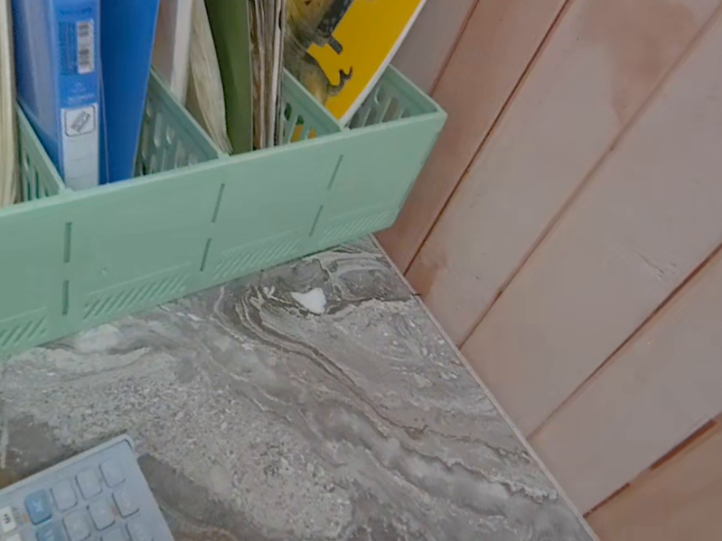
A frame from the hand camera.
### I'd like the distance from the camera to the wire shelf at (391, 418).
wire shelf not visible

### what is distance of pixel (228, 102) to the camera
roughly 0.365 metres

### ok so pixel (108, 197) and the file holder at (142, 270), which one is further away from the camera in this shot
the file holder at (142, 270)

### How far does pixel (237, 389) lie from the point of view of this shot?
roughly 0.318 metres

